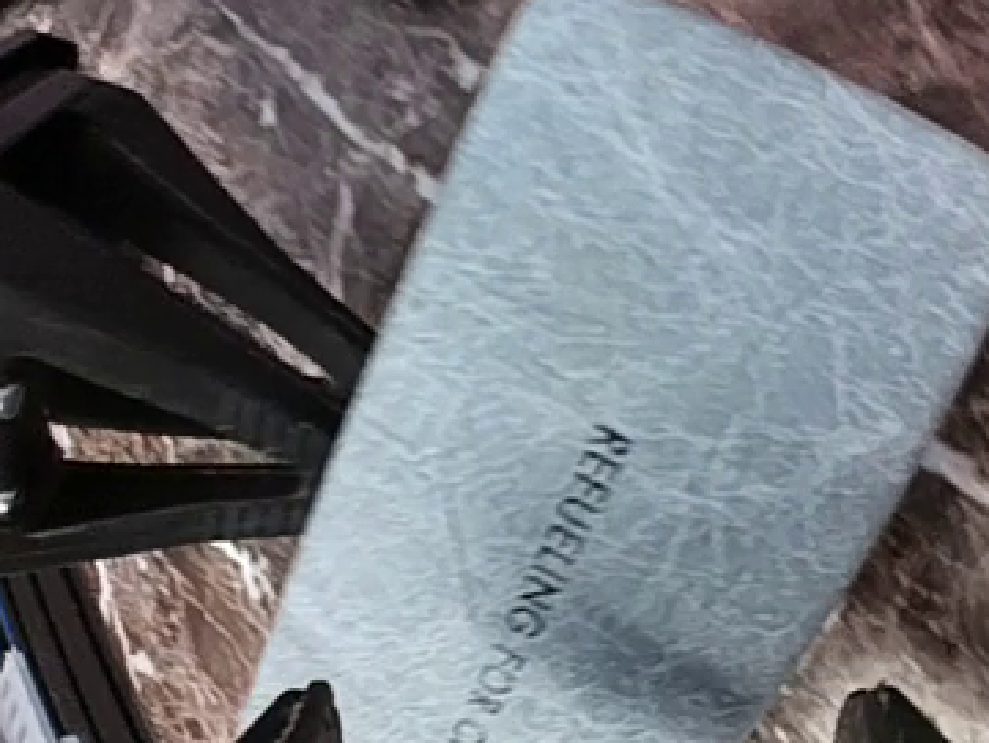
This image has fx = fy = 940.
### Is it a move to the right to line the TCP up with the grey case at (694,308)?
yes

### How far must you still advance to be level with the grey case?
Moving straight along its axis, the tool tip reaches the level of the grey case after 1.2 in.

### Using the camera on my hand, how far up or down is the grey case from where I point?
The gripper's vertical error to the grey case, expressed in its own frame, is 1.5 in up.

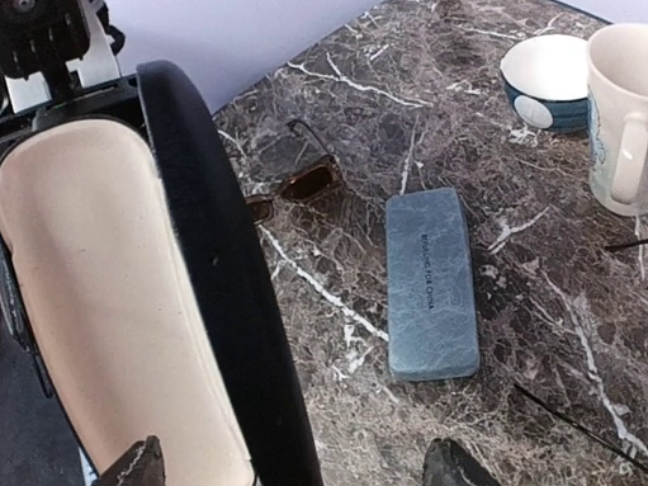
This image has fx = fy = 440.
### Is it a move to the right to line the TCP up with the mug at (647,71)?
yes

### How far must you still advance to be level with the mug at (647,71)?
Moving straight along its axis, the tool tip reaches the level of the mug at (647,71) after 8.1 in.

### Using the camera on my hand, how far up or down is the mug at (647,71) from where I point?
The gripper's vertical error to the mug at (647,71), expressed in its own frame, is 4.1 in up.

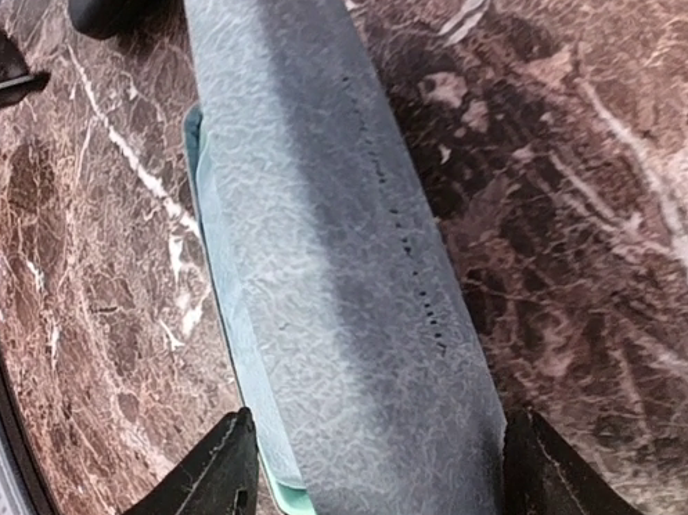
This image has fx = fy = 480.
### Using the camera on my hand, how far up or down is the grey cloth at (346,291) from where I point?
The gripper's vertical error to the grey cloth at (346,291), expressed in its own frame, is 1.8 in up.

